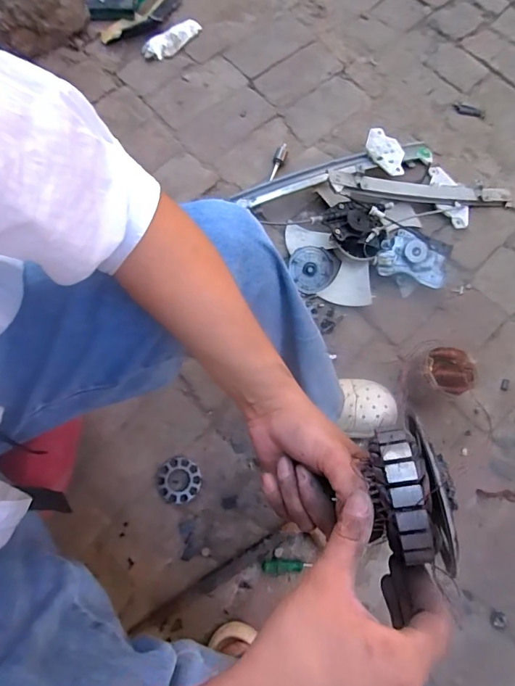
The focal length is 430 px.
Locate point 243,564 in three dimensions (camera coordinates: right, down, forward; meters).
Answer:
(-0.023, 0.367, 0.706)

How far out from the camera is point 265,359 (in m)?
0.333

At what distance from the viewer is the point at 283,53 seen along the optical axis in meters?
1.108

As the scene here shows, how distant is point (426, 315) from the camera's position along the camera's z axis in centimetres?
89.3

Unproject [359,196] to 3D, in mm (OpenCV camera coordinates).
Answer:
(212, -305, 887)

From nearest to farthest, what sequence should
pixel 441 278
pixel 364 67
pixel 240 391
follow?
pixel 240 391
pixel 441 278
pixel 364 67

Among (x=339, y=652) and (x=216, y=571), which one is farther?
(x=216, y=571)

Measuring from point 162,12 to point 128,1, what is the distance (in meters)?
0.089

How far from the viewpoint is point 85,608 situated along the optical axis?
0.395 m

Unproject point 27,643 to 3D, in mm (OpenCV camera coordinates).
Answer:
(-171, 224, 318)

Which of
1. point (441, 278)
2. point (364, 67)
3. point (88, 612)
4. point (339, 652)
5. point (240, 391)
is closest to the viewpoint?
point (339, 652)

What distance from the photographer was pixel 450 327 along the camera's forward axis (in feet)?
2.915

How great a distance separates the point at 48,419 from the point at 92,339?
142mm

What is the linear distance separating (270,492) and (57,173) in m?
0.252

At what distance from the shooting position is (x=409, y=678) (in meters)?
0.221

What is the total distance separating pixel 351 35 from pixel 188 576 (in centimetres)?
134.2

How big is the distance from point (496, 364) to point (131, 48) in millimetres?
1127

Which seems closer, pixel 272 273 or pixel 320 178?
pixel 272 273

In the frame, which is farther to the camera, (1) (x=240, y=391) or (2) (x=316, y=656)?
(1) (x=240, y=391)

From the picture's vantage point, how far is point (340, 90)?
107.7 centimetres

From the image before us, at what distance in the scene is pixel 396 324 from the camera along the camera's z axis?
88.0 cm

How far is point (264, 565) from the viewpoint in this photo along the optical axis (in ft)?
2.340

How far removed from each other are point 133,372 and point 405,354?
57.8 centimetres
